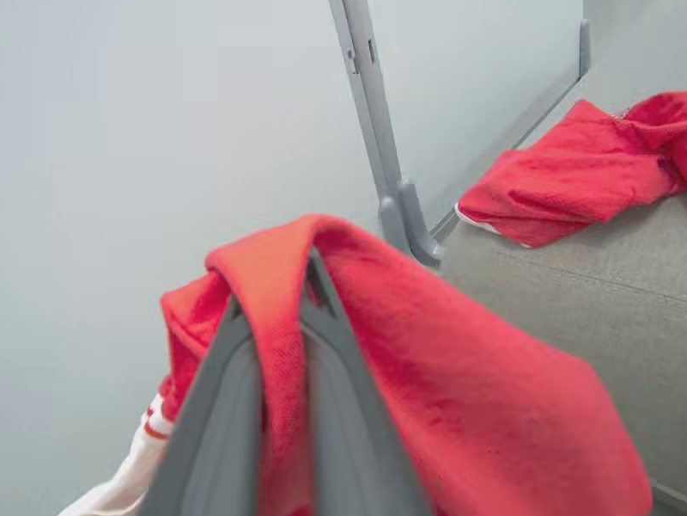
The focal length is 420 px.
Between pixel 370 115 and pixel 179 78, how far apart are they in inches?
14.16

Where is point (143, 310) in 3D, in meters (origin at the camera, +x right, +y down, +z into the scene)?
(-0.241, 0.065, 0.481)

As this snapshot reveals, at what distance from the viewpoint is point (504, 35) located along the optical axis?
0.98m

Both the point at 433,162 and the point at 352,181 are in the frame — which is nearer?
the point at 352,181

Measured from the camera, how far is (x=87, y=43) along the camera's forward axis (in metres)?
0.35

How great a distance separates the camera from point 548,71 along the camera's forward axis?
1207mm

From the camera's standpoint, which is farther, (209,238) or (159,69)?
(209,238)

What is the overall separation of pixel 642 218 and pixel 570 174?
74mm

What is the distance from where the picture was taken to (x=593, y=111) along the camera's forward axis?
1.457 ft

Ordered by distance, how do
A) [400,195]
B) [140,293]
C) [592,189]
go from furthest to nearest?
[400,195] → [140,293] → [592,189]

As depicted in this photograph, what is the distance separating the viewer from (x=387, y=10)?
67.0 centimetres

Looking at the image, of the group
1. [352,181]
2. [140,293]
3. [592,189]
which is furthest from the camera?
[352,181]

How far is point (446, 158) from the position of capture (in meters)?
0.92

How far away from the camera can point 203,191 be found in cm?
50.3

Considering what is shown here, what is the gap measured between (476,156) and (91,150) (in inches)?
33.60

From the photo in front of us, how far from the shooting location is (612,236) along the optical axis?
42.1cm

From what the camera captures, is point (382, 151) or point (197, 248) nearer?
point (197, 248)

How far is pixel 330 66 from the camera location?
2.006ft

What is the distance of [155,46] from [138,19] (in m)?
0.03

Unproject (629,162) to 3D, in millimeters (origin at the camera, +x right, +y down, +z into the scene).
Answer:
(254, -86, 407)

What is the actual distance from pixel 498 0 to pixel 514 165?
0.68 metres

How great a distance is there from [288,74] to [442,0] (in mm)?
400

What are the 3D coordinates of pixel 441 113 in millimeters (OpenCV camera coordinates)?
(197, -291, 864)
